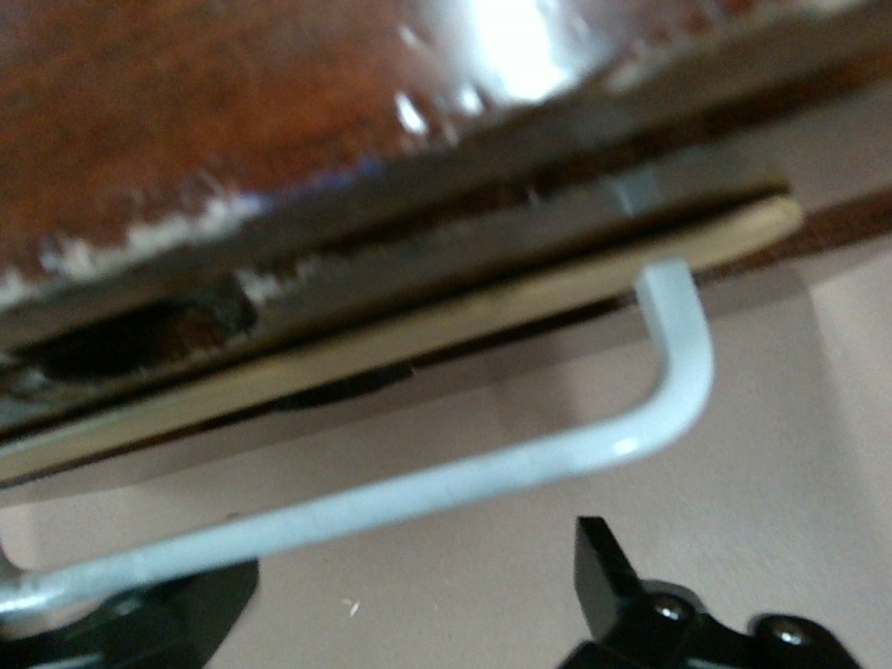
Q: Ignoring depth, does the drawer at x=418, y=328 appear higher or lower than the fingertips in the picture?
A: higher
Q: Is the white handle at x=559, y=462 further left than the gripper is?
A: no
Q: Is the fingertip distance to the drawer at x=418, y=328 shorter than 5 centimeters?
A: no
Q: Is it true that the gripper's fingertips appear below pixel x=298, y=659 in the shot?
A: no
